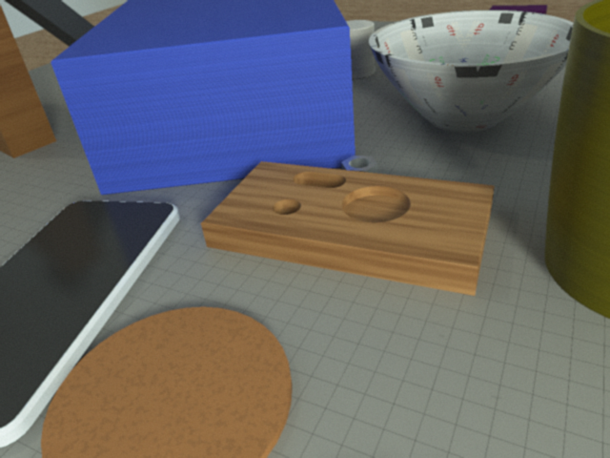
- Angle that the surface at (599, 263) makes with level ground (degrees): 84 degrees
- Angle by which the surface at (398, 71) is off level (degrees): 65 degrees
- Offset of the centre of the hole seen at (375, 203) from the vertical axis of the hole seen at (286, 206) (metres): 0.045 m
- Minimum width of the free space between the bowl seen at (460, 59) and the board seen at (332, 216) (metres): 0.066 m
